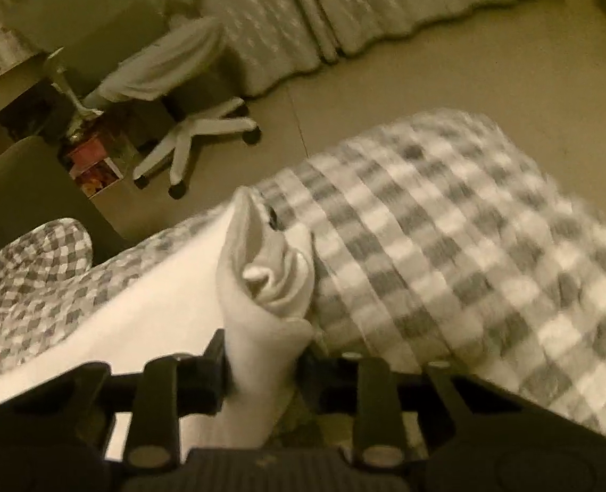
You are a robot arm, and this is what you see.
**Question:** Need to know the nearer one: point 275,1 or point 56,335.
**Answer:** point 56,335

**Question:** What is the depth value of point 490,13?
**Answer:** approximately 1.61m

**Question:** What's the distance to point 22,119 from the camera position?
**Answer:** approximately 1.40m

